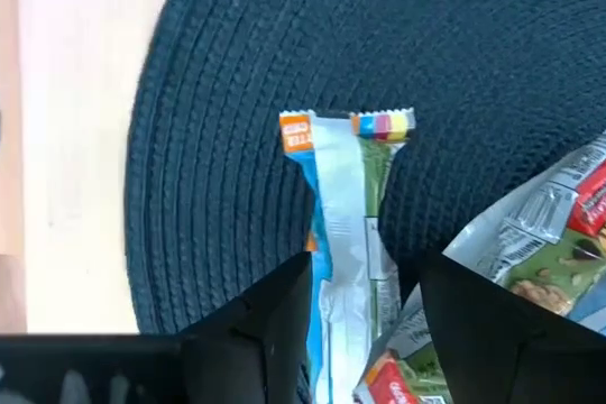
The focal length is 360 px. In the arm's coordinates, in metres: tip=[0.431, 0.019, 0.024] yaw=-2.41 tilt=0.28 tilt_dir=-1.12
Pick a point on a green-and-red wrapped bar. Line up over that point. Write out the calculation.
Green-and-red wrapped bar: pixel (580, 226)
Where the gripper would land: (368, 268)
Error right in the picture ≈ 0.067 m
Error up in the picture ≈ 0.012 m
Picture right, in the arm's axes = (cos(yaw), sin(yaw)) = (cos(-2.41), sin(-2.41)) = (-0.744, -0.668)
Picture up, in the arm's axes = (-sin(yaw), cos(yaw)) = (0.668, -0.744)
Move = error right × picture right + error up × picture up = 0.067 × (-0.744, -0.668) + 0.012 × (0.668, -0.744) = (-0.042, -0.054) m
New position = tip + move = (0.431, 0.019) + (-0.042, -0.054) = (0.389, -0.035) m
Distance to move = √((-0.042)² + (-0.054)²) = 0.068 m
Lined up to begin with (within 0.02 m)? 0.068 ≥ 0.02, so no
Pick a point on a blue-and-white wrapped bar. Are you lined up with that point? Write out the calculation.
Blue-and-white wrapped bar: pixel (343, 237)
Where the gripper would land: (368, 268)
Error right in the picture ≈ -0.008 m
Error up in the picture ≈ 0.010 m
Picture right, in the arm's axes = (cos(yaw), sin(yaw)) = (cos(-2.41), sin(-2.41)) = (-0.744, -0.668)
Picture up, in the arm's axes = (-sin(yaw), cos(yaw)) = (0.668, -0.744)
Move = error right × picture right + error up × picture up = -0.008 × (-0.744, -0.668) + 0.010 × (0.668, -0.744) = (0.013, -0.002) m
New position = tip + move = (0.431, 0.019) + (0.013, -0.002) = (0.444, 0.017) m
Distance to move = √(0.013² + (-0.002)²) = 0.013 m
Lined up (within 0.02 m)? 0.013 < 0.02, so yes
